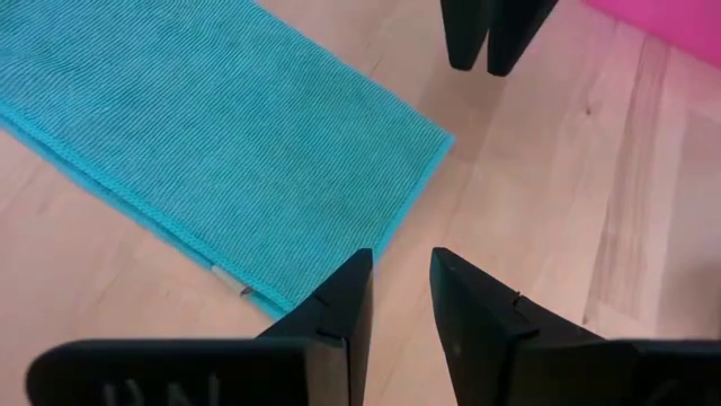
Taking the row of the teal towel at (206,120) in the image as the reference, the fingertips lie below it.
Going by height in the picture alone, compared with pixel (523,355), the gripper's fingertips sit higher.
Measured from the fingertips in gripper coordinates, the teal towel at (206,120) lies 10 centimeters left, 3 centimeters up and 11 centimeters forward.
